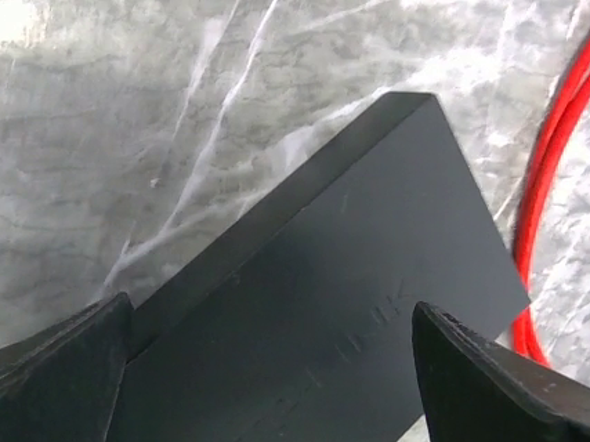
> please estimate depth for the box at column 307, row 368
17.0 cm.
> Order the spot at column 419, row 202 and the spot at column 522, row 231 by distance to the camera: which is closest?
The spot at column 419, row 202.
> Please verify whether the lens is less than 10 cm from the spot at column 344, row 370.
No.
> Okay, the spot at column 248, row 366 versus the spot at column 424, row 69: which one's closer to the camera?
The spot at column 248, row 366.
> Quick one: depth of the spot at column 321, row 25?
17.5 cm.
